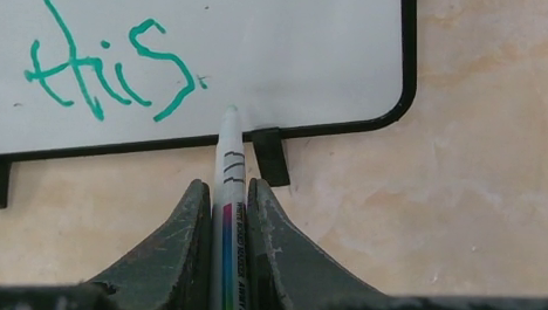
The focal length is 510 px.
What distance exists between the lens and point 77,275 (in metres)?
0.26

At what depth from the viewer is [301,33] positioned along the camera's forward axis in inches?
7.86

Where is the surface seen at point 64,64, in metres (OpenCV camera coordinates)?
(-0.092, -0.039, 0.215)

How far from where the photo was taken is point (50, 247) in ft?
0.86

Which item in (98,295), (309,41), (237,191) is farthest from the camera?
(309,41)

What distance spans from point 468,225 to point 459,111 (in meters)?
0.06

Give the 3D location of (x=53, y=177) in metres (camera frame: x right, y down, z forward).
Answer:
(-0.121, 0.012, 0.272)

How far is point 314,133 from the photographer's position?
22.8 centimetres

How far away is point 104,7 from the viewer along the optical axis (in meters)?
0.20

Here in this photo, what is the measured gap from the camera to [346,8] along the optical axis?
0.19 meters

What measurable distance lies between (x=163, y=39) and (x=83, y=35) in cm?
3.4

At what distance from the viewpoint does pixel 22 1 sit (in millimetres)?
197

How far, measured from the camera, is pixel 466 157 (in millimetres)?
253

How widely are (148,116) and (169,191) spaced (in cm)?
5.0

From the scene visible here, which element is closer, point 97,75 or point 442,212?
point 97,75

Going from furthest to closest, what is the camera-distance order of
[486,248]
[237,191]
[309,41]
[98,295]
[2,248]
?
[2,248]
[486,248]
[309,41]
[237,191]
[98,295]

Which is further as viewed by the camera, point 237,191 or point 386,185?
point 386,185

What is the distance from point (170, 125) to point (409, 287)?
5.22 inches

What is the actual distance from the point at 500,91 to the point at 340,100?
9.6 centimetres

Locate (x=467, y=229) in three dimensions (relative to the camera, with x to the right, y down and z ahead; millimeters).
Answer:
(90, 35, 244)

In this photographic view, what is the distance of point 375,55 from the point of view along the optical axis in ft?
0.67

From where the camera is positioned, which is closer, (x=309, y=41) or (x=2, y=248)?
(x=309, y=41)

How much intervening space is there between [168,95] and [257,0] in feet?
0.20
